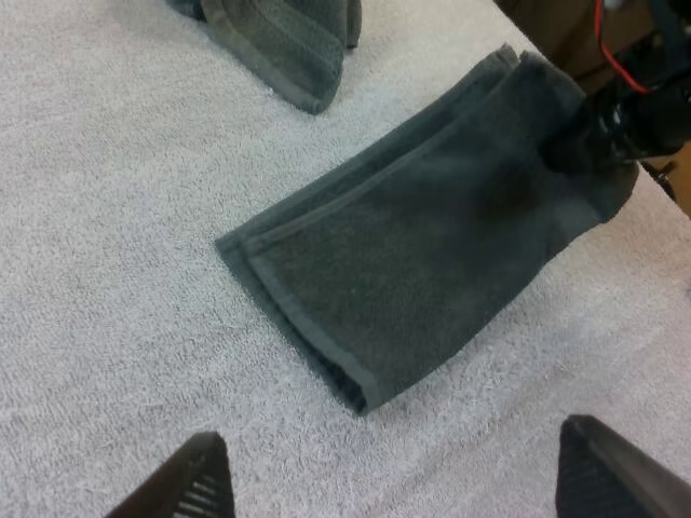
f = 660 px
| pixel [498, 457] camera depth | 41 centimeters. |
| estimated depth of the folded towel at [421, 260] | 45 centimeters. |
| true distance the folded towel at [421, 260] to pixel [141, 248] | 18 centimeters. |
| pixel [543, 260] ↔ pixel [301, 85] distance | 22 centimeters. |
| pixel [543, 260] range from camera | 48 centimeters. |
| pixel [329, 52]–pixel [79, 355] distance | 29 centimeters. |
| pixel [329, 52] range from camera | 50 centimeters. |
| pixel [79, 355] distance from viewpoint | 34 centimeters. |
